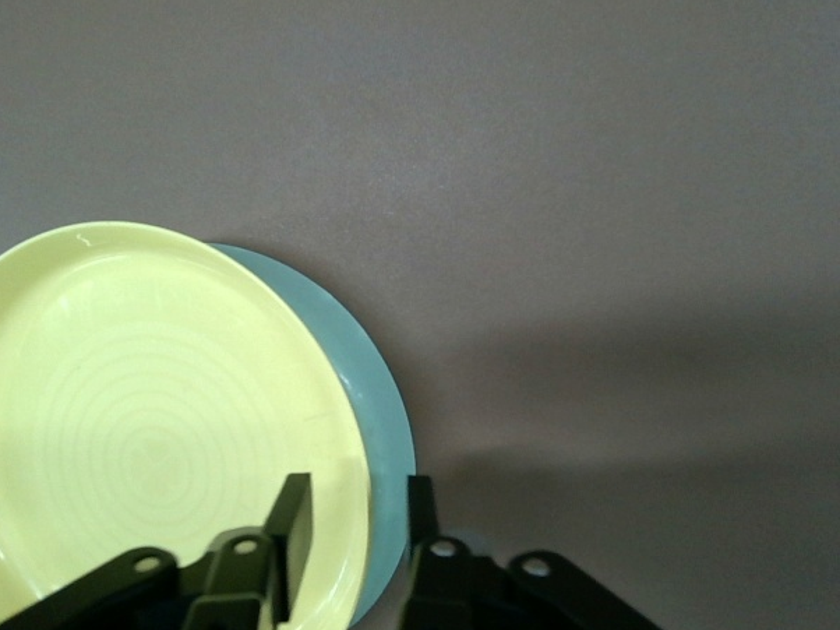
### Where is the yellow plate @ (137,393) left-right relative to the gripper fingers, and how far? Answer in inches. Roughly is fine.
That's 4 inches left.

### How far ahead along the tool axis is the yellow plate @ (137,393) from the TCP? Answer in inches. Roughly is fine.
Something like 2 inches.

